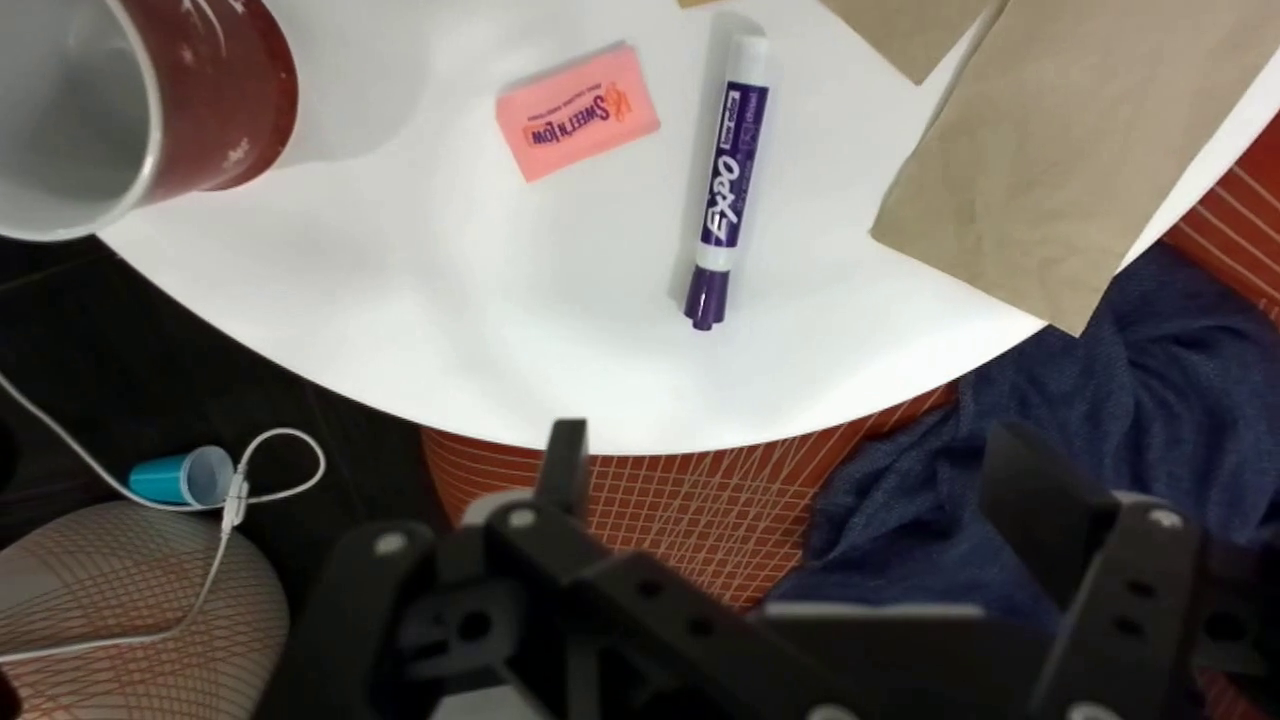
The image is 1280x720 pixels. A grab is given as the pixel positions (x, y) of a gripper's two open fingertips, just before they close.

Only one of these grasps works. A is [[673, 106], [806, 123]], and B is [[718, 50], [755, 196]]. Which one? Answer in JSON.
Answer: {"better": "A", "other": "slips"}

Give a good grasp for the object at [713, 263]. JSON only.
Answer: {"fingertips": [[681, 182], [769, 196]]}

